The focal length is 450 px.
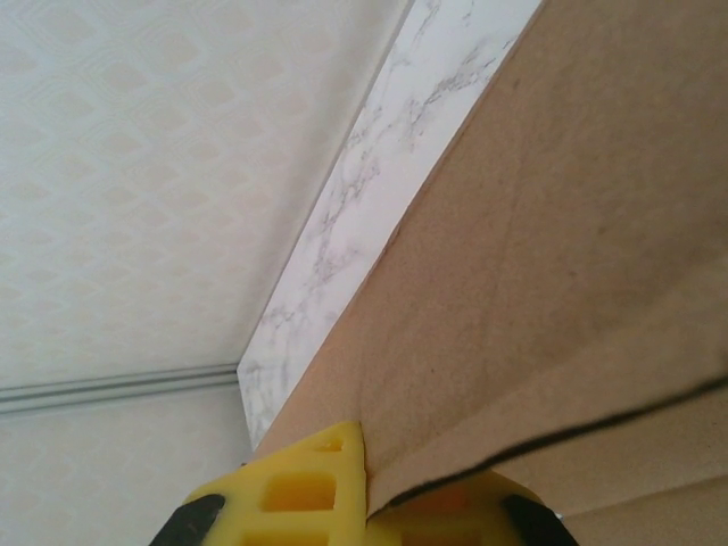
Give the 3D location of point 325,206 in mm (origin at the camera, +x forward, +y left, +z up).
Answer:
(475, 40, 74)

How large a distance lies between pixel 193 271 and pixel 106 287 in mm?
102

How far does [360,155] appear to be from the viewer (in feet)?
1.36

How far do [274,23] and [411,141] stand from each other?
0.14 meters

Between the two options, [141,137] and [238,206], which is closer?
[141,137]

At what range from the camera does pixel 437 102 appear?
0.32m

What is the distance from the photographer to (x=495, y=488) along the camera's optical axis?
0.215 feet

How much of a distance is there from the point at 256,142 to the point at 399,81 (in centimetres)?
15.9

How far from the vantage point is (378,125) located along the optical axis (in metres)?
0.39

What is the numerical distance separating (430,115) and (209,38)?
0.593ft

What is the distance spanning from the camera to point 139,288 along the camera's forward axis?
56.1cm

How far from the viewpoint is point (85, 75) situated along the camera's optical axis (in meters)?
0.33

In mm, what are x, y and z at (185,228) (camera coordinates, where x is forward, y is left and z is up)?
(502, 200, 55)

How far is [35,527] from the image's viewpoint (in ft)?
1.95

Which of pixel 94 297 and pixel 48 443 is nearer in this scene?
pixel 94 297

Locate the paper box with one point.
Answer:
[546,286]

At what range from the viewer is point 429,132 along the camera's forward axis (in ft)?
1.08
